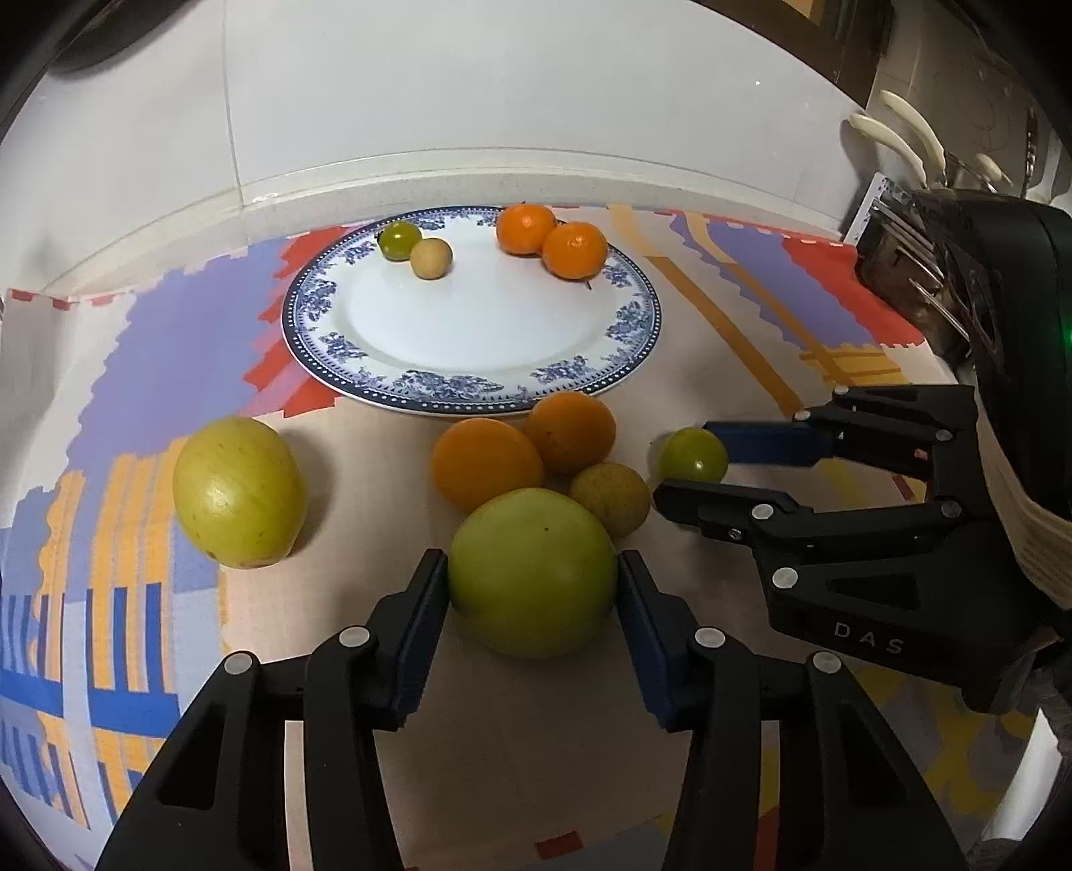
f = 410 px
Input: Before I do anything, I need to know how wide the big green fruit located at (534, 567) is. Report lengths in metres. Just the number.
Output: 0.044
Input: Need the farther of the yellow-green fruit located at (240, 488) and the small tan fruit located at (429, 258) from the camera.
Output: small tan fruit
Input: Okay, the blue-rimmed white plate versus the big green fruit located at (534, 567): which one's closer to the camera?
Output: big green fruit
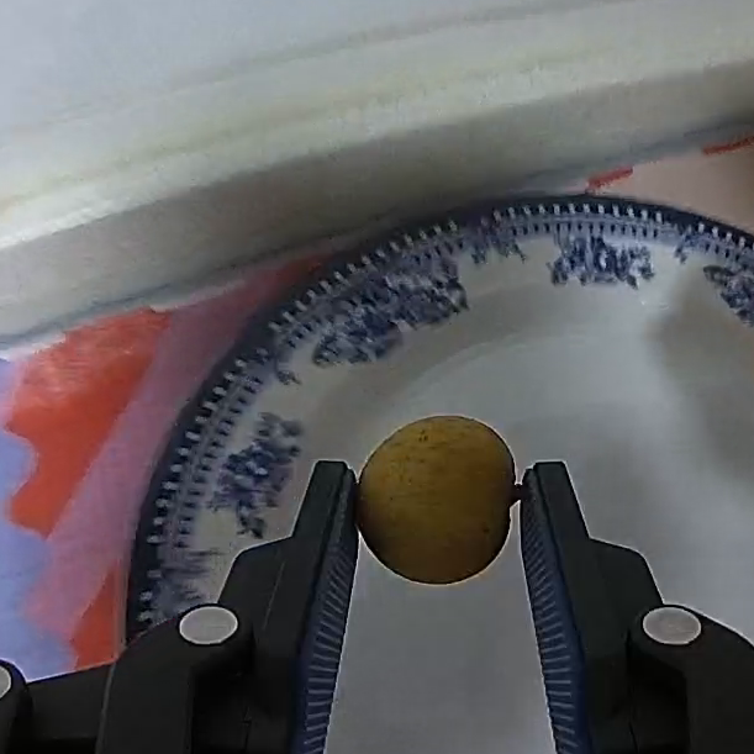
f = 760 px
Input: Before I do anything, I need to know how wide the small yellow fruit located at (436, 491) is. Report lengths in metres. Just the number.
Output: 0.023
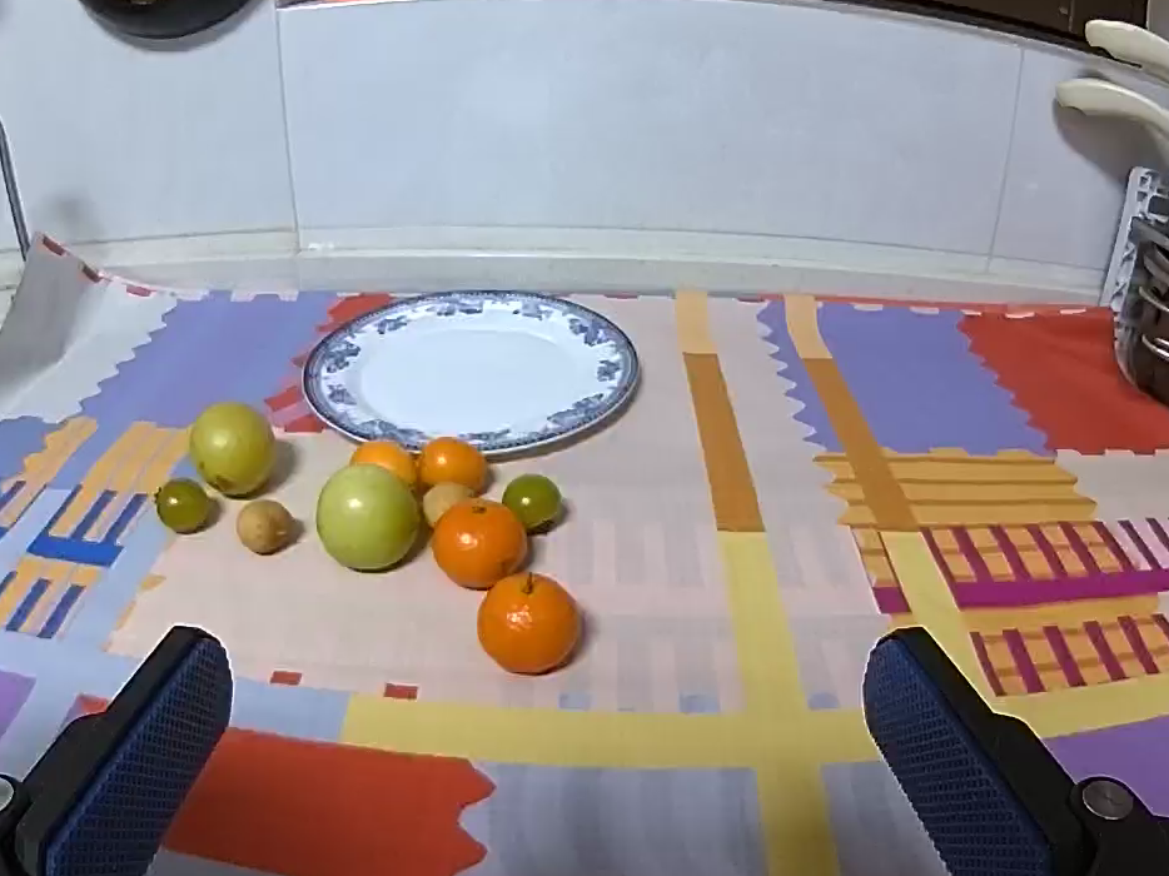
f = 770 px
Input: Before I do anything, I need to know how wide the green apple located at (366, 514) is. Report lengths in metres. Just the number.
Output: 0.049
